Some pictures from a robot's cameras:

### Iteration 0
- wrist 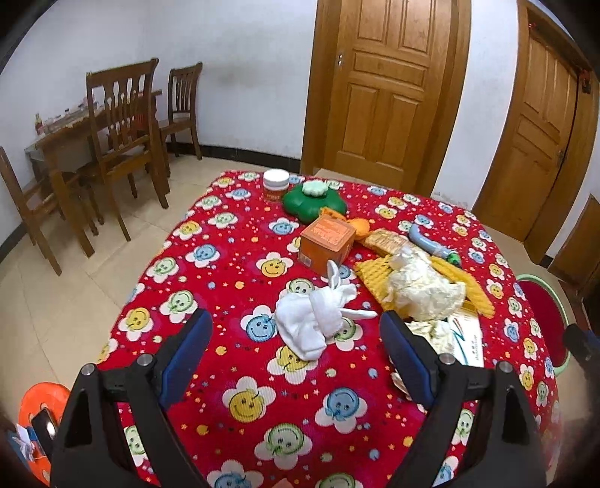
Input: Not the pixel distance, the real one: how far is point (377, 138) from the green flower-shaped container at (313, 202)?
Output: approx. 1.512 m
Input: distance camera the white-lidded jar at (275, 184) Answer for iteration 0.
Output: approx. 0.337 m

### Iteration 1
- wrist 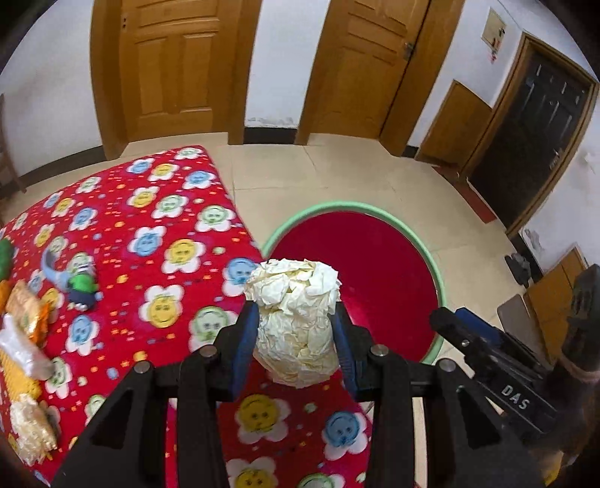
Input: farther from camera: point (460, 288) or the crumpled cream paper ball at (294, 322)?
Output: point (460, 288)
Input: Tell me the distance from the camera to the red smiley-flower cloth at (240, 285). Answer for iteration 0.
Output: approx. 0.232 m
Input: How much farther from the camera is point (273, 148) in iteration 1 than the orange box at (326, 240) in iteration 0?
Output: 1.175 m
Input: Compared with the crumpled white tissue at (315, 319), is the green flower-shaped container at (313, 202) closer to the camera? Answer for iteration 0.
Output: nope
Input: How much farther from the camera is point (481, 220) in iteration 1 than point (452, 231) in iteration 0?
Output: 1.151 m
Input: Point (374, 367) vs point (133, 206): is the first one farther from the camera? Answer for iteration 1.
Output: nope
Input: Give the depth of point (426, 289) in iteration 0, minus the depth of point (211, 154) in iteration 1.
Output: -1.091 m
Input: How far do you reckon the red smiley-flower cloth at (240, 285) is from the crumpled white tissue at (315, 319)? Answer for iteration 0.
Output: approx. 0.095 m
